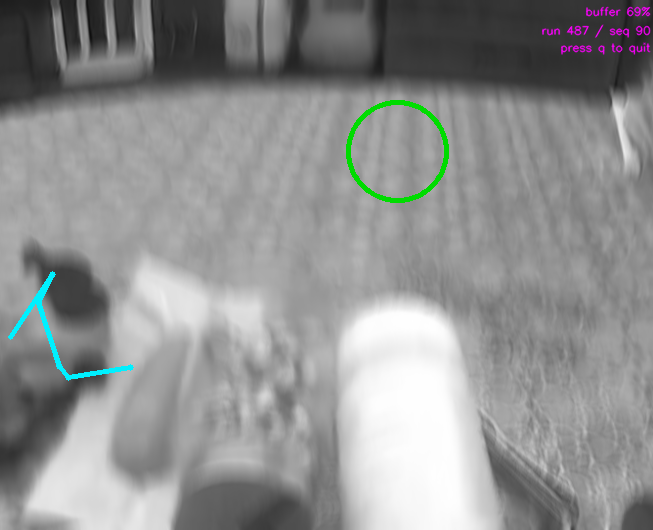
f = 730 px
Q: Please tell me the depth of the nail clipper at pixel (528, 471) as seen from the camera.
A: 23.4 centimeters
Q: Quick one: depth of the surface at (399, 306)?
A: 25.2 centimeters
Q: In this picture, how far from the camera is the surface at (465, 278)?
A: 34.6 centimeters
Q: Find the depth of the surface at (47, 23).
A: 164.4 centimeters
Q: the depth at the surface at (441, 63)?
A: 149.9 centimeters
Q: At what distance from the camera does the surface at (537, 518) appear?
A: 22.3 centimeters
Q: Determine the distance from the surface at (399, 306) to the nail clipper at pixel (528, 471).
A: 7.3 centimeters
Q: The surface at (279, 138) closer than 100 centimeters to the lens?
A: yes
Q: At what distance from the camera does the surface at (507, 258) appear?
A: 36.2 centimeters
